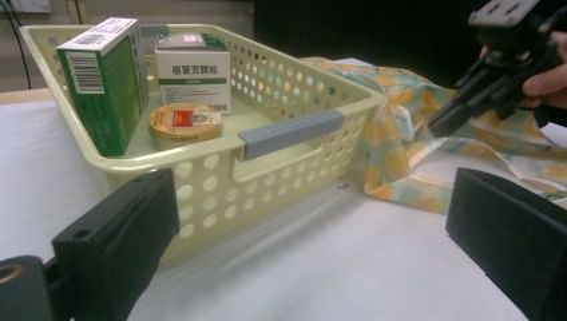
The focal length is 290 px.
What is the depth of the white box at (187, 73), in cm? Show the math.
Real size ≈ 7.4 cm
Edge pixels: (159, 75), (229, 72)
Apparent size = √((229 − 159)² + (75 − 72)²) = 70 px
Depth = focal length × real size ÷ apparent size = 290 × 7.4 ÷ 70 = 30.7 cm
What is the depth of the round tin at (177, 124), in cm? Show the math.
Real size ≈ 6.8 cm
Edge pixels: (150, 131), (219, 114)
Apparent size = √((219 − 150)² + (131 − 114)²) = 71 px
Depth = focal length × real size ÷ apparent size = 290 × 6.8 ÷ 71 = 27.8 cm
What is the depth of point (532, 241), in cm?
6.3
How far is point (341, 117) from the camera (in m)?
0.20
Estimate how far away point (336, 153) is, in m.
0.24
